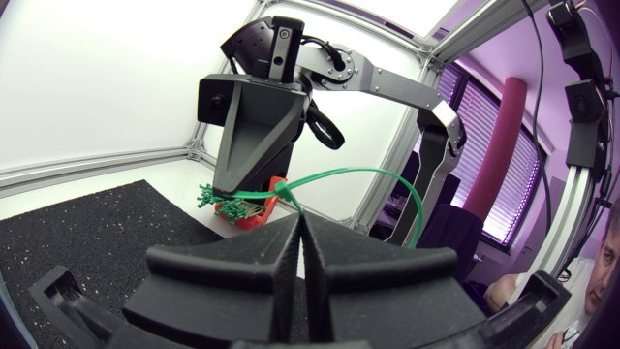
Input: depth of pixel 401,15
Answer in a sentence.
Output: That's 0.570 metres.
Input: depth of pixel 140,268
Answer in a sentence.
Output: That's 0.245 metres.
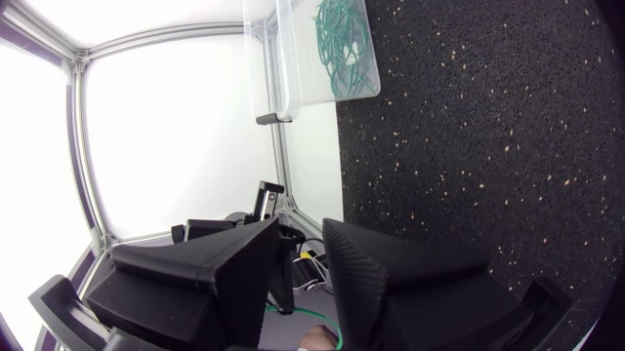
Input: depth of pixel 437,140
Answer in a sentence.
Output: That's 0.264 metres.
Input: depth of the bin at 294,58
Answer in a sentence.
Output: That's 0.237 metres.
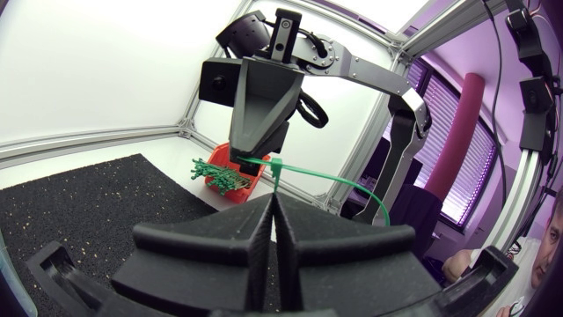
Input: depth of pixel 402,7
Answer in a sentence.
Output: That's 0.439 metres.
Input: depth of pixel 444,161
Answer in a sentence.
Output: That's 1.815 metres.
